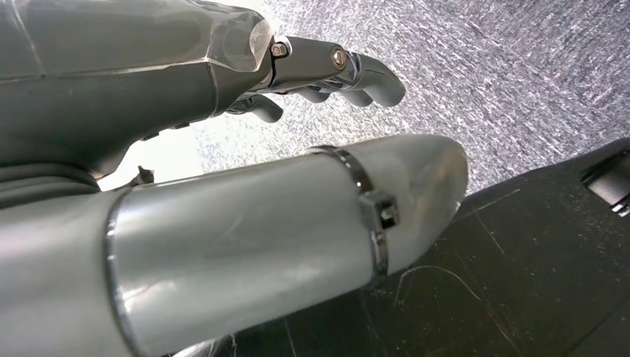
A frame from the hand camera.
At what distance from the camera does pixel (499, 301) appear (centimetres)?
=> It's about 8.7 cm away.
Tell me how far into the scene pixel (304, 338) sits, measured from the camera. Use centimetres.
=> Roughly 8.0 cm from the viewpoint.
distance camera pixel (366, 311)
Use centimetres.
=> I'd say 8.4 cm.
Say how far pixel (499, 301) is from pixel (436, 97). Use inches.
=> Straight line: 33.7 in.
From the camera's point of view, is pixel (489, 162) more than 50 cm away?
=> yes
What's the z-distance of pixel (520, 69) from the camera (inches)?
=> I'd say 27.6 in.
